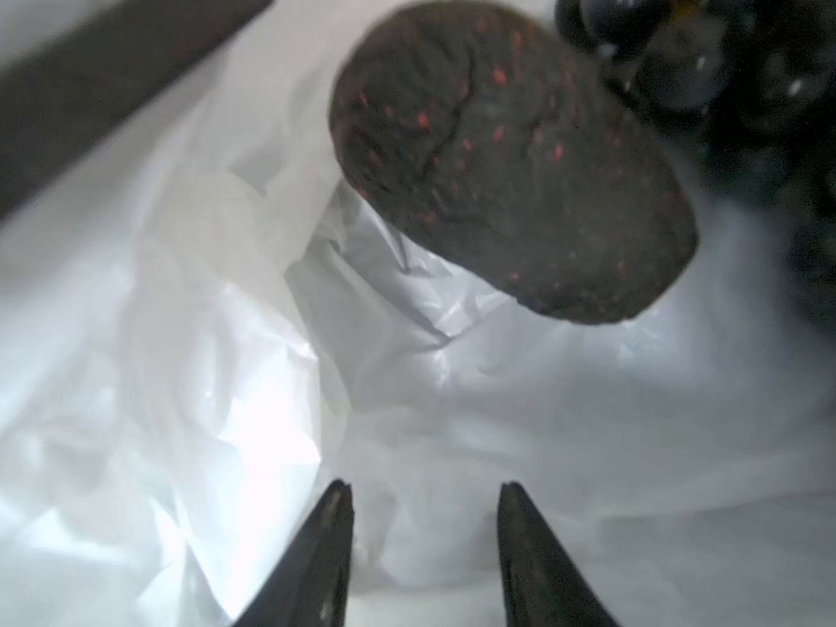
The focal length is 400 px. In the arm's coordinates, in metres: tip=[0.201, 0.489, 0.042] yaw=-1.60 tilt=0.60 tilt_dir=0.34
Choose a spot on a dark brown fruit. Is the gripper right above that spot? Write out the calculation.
Dark brown fruit: pixel (510, 164)
Where the gripper would land: (445, 455)
Gap right in the picture ~ 0.023 m
Gap up in the picture ~ 0.066 m
Picture right, in the arm's axes = (cos(yaw), sin(yaw)) = (cos(-1.60), sin(-1.60)) = (-0.029, -1.000)
Picture up, in the arm's axes = (-sin(yaw), cos(yaw)) = (1.000, -0.029)
Move = gap right * picture right + gap up * picture up = 0.023 * (-0.029, -1.000) + 0.066 * (1.000, -0.029) = (0.065, -0.025) m
New position = tip + move = (0.201, 0.489) + (0.065, -0.025) = (0.266, 0.464) m
Length of the move = sqrt(0.065**2 + (-0.025)**2) = 0.070 m
Lined up (within 0.02 m)? 0.070 >= 0.02, so no
